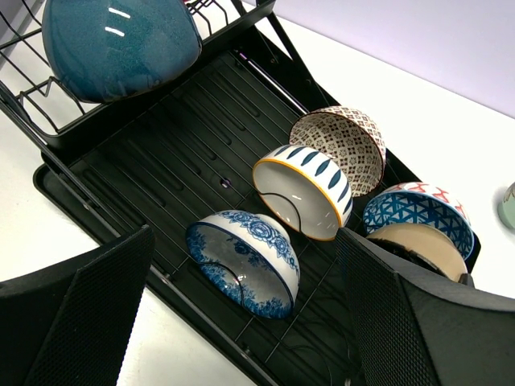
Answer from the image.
Query: A puck slides from the black ribbed plastic dish rack at (162, 158) horizontally toward the right border of the image. Will it go over the image's central vertical line?
A: yes B: no
Result: A
Query: If the camera were level and pointing due south, would the black ribbed plastic dish rack at (162, 158) be toward the east or west?
A: west B: east
Result: B
